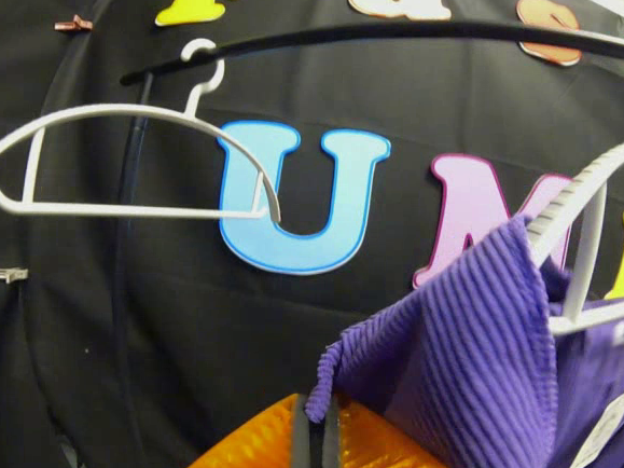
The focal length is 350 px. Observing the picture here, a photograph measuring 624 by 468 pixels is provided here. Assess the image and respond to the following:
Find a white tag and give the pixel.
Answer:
(598,434)

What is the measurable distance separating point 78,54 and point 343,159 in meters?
0.75

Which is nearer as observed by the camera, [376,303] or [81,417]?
[376,303]

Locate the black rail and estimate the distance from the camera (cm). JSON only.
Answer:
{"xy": [426, 33], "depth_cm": 18.5}

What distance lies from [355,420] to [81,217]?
773 mm

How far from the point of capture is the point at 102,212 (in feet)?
0.73

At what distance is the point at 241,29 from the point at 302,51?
0.501 ft

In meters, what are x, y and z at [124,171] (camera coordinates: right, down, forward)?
(-0.209, -0.079, 0.339)

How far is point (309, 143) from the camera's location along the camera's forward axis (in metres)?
0.62

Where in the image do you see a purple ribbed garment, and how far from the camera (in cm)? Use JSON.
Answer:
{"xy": [488, 359], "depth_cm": 7.7}

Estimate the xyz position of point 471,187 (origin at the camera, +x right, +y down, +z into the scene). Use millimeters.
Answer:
(299, -101, 594)

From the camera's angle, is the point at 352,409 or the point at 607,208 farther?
the point at 607,208

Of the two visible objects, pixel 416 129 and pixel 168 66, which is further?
pixel 416 129

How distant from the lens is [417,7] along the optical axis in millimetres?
588

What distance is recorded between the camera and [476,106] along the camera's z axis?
1.949ft

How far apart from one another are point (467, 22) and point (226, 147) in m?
0.52

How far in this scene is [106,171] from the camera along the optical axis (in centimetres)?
64.8

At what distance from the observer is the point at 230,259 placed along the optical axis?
0.63m

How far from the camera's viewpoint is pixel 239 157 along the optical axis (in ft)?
2.03

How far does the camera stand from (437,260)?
1.996 ft
